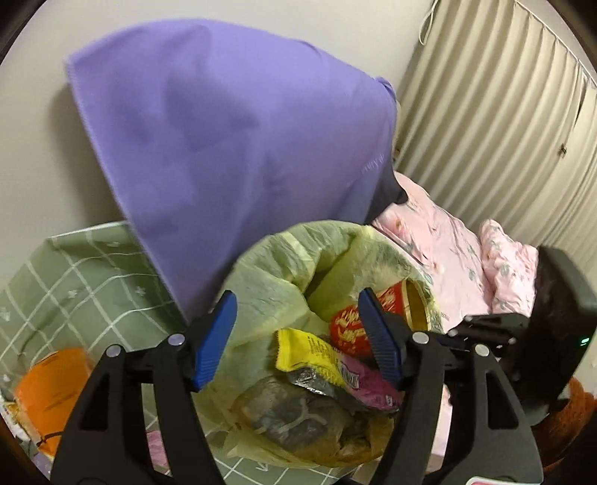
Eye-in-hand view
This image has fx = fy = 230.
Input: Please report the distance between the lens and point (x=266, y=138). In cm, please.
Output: I'd estimate 19.8 cm.
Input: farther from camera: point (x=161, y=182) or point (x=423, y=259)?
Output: Point (x=423, y=259) is further.
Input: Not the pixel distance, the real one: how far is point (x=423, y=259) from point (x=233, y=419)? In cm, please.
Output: About 87.3 cm.
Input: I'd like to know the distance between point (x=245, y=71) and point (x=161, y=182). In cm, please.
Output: Close to 12.5 cm.
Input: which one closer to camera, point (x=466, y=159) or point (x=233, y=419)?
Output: Point (x=233, y=419) is closer to the camera.
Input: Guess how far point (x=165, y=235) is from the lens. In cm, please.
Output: I'd estimate 17.5 cm.
